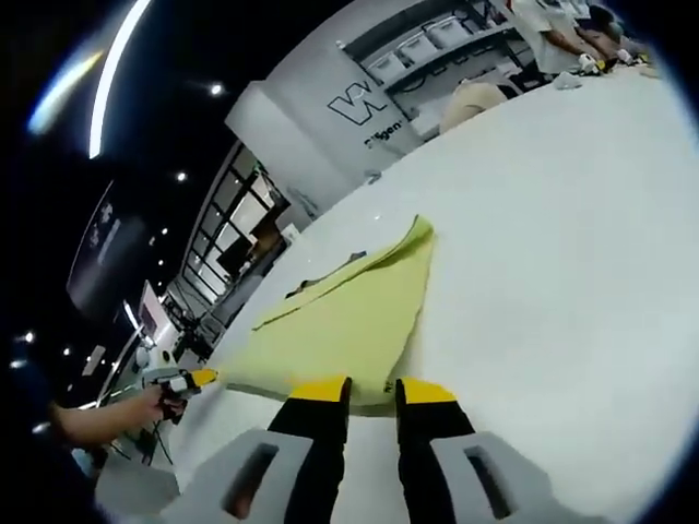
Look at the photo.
measured depth of the spot at pixel 486,262 = 15.5 cm
measured depth of the spot at pixel 494,144 = 31.7 cm
measured depth of the spot at pixel 422,357 = 13.5 cm
measured depth of the spot at pixel 263,265 = 221.1 cm
measured depth of the spot at pixel 375,465 = 9.2 cm
measured depth of the spot at pixel 336,107 = 211.0 cm
camera-to-spot at pixel 358,120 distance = 217.9 cm
